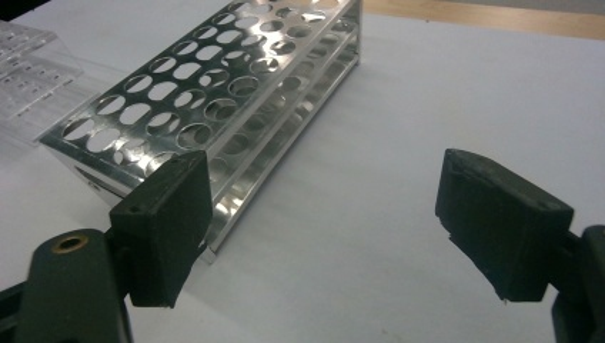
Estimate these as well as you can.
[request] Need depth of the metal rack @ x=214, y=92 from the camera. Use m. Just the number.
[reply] 0.189
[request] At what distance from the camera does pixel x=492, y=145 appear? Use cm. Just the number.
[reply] 23.9
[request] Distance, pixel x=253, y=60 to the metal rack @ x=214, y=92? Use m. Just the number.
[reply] 0.037
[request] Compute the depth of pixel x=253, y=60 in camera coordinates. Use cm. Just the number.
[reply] 20.7
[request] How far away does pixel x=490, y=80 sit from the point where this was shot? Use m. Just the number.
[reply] 0.287
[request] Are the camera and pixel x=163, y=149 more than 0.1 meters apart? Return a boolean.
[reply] True
